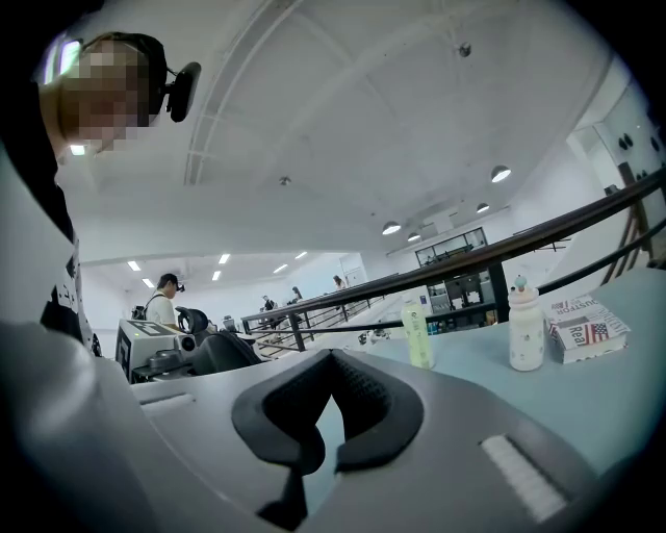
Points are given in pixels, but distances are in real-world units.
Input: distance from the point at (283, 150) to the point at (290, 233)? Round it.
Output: I'd say 1.7 meters.
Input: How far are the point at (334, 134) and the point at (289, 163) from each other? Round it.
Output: The distance is about 1.0 meters.
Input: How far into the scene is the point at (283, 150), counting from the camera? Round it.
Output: 2.4 meters, roughly.
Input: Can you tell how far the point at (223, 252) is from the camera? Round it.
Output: Roughly 2.4 meters.
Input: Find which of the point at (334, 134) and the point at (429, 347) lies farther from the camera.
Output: That would be the point at (334, 134).
